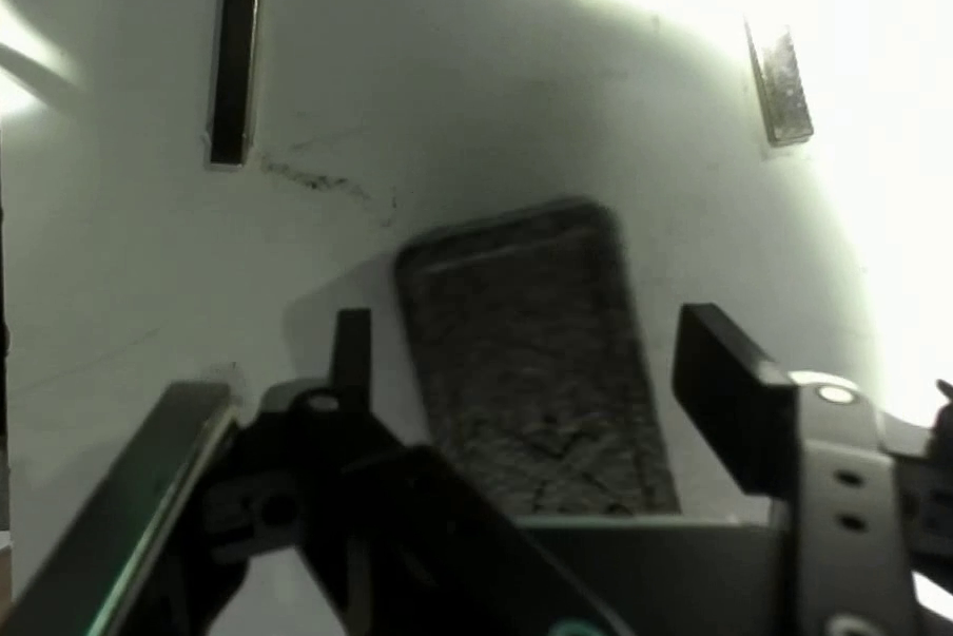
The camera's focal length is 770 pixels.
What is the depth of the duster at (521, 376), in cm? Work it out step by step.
Physical span ≈ 6.0 cm
Edge pixels: (420, 398), (642, 350)
Span in pixels = sqrt((642 - 420)^2 + (398 - 350)^2) = 227 px
Depth = focal length * physical span / span in pixels = 770 * 6.0 / 227 = 20.4 cm
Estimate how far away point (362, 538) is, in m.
0.098
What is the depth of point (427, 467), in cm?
9.6
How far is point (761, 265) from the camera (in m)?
0.198
